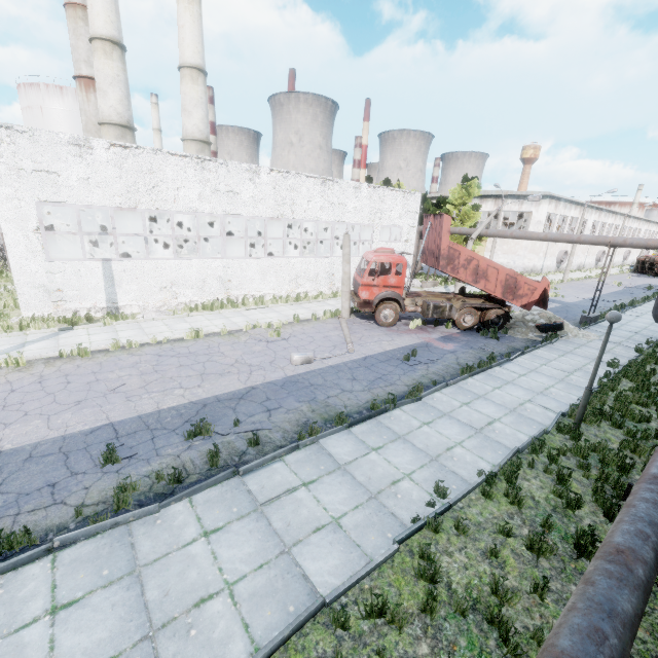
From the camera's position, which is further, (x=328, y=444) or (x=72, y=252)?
(x=72, y=252)

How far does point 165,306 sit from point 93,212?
18.8 meters

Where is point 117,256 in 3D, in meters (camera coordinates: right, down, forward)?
(-10.35, -3.55, 16.11)

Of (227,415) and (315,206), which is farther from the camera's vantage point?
(315,206)

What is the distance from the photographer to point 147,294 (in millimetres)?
17344

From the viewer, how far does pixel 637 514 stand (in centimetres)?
494

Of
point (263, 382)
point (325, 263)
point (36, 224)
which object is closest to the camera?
point (263, 382)

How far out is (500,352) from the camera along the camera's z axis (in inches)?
590

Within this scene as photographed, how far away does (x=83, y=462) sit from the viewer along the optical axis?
6.98 m

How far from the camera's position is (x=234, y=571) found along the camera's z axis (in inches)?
198

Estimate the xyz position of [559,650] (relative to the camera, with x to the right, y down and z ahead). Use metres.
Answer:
(2.30, 3.21, 3.28)

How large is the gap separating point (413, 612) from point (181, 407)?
7.19m

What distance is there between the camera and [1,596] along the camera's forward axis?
4512 mm

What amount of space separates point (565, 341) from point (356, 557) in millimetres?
17066

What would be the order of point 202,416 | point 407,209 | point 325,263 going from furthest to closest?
point 407,209
point 325,263
point 202,416

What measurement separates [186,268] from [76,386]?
9.70m

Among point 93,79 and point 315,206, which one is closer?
point 315,206

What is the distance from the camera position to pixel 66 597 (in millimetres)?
4547

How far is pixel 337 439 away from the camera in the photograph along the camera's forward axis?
8164 millimetres

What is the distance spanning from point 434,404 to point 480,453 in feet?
7.51

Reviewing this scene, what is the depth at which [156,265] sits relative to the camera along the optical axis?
17.2 m

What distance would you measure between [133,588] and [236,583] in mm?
1453

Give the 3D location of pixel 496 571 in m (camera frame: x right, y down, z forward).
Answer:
(2.69, 3.89, 5.29)
